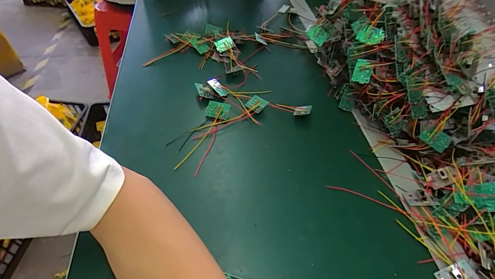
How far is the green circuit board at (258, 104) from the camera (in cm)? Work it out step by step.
Opposite edges: (249, 99), (263, 109)
True span: about 2.7 cm
Apparent span = sqrt((263 - 249)^2 + (109 - 99)^2) = 17 px
Focal length: about 270 px
Distance from the camera = focal length * true span / apparent span = 270 * 2.7 / 17 = 42.9 cm
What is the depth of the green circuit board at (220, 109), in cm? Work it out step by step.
Opposite edges: (206, 108), (228, 112)
True span: about 3.6 cm
Apparent span = sqrt((228 - 206)^2 + (112 - 108)^2) = 22 px
Distance from the camera = focal length * true span / apparent span = 270 * 3.6 / 22 = 44.2 cm
